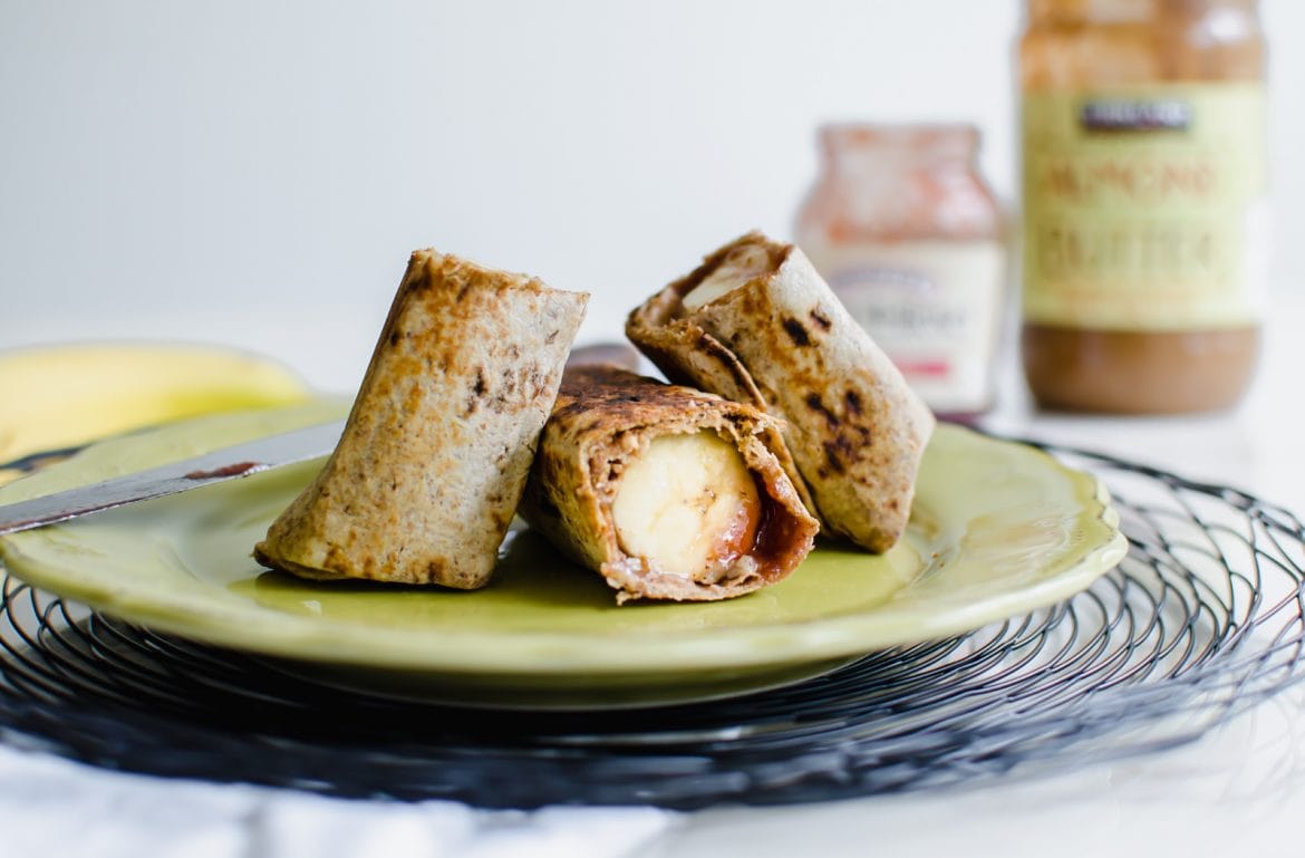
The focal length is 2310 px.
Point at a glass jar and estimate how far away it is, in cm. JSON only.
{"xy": [914, 252], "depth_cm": 83.5}
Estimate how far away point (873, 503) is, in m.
0.59
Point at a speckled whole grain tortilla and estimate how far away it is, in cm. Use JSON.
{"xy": [435, 433], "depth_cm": 55.5}
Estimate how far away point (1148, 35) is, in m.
0.83
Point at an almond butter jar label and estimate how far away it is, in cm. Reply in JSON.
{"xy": [1143, 208], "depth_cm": 84.9}
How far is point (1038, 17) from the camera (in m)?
0.86
